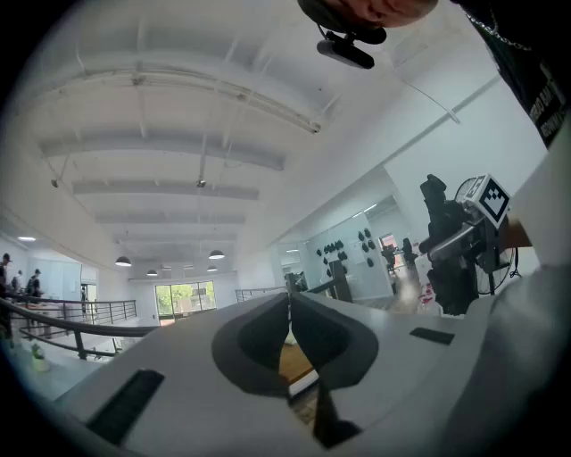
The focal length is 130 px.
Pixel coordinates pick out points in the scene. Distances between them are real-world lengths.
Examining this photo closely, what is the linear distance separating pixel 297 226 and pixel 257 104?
222.2 centimetres

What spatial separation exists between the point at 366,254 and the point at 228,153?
12.913ft

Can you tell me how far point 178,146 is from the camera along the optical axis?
5.697 ft

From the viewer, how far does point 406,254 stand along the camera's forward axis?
467.5 centimetres

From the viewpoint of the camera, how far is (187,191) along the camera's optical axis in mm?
2905

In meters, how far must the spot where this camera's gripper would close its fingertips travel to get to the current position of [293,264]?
5.07

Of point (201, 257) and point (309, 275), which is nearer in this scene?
point (309, 275)

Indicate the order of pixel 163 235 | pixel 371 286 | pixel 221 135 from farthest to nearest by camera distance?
pixel 163 235
pixel 371 286
pixel 221 135

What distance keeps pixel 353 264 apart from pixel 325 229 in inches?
56.35

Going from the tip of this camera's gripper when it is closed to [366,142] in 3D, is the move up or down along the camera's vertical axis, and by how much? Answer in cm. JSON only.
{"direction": "up", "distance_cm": 117.1}

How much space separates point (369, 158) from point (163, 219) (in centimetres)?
534.4

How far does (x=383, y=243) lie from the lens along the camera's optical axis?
564.3 cm

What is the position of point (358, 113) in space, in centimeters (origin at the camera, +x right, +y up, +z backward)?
(101.5, 161.7, -143.9)

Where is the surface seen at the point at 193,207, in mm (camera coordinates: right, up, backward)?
(-2863, 619, -3641)

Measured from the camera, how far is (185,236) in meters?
4.65

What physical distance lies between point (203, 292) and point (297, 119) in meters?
7.70

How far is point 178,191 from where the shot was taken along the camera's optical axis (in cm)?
277.4

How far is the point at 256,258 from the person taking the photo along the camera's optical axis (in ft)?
14.93

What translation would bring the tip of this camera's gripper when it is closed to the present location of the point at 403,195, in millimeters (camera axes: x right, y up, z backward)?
(1352, 423, -1147)

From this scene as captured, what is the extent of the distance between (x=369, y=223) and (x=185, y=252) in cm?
726.8

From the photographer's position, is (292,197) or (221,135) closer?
(221,135)

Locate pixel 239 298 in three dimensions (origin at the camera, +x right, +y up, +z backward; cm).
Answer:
(-239.1, -362.0, -621.3)

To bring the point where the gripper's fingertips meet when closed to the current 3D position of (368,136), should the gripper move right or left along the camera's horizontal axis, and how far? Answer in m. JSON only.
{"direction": "right", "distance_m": 1.056}

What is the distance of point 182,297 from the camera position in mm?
5181

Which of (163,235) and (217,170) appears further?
(163,235)

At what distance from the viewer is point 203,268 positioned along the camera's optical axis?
18.793 ft

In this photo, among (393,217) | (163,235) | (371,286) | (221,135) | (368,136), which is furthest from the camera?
(393,217)
